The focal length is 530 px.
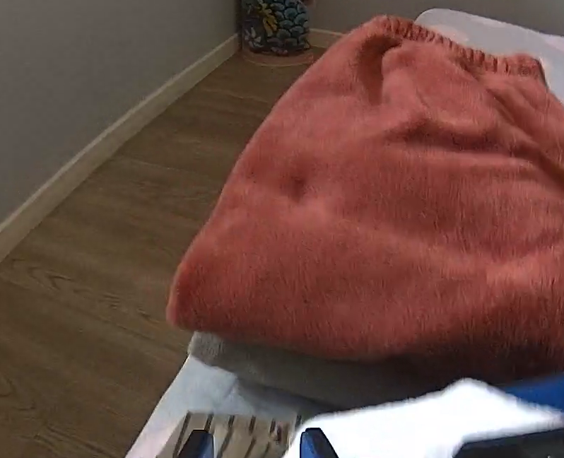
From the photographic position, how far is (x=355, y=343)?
23.9 cm

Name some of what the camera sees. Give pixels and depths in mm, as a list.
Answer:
- folded rust fleece (406,213): 263 mm

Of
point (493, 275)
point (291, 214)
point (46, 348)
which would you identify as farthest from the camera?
point (46, 348)

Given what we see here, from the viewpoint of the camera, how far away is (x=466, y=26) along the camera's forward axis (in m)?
0.893

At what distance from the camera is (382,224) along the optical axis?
260 millimetres

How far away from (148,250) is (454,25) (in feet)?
2.499

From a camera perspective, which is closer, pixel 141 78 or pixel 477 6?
pixel 141 78

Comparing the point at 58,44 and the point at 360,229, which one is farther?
the point at 58,44

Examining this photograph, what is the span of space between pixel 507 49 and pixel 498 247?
72.0cm

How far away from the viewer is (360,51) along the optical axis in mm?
372

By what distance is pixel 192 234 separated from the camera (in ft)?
3.727

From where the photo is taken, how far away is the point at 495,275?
235 mm

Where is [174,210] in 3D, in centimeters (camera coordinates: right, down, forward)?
(-24.6, -4.6, 119.7)

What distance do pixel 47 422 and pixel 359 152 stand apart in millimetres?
762

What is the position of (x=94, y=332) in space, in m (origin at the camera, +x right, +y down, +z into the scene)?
(-0.354, 0.188, 0.934)

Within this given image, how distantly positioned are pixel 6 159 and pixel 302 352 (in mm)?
990

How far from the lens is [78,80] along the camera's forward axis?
3.798 ft

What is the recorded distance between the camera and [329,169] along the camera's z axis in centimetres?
29.0
